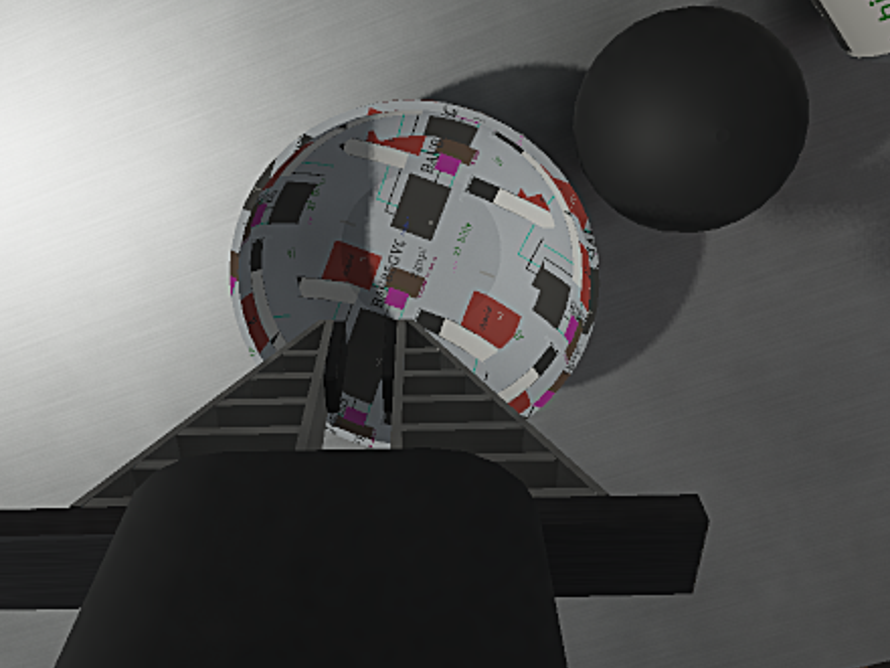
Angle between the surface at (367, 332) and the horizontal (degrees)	38
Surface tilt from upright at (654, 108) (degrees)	56
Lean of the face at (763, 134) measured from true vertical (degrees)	69
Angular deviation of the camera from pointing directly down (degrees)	22
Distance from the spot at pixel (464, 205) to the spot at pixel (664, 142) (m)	0.08
